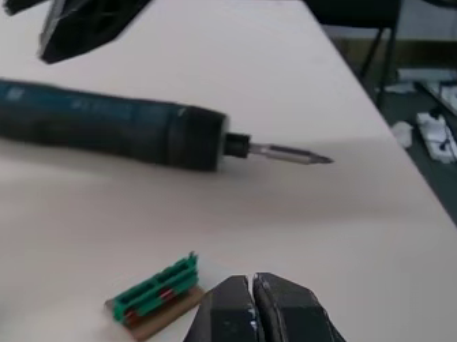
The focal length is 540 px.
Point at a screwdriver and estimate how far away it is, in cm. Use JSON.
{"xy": [146, 131], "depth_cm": 31.0}
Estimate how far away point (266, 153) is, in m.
0.336
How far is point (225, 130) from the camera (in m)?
0.313
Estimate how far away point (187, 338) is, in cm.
7.6
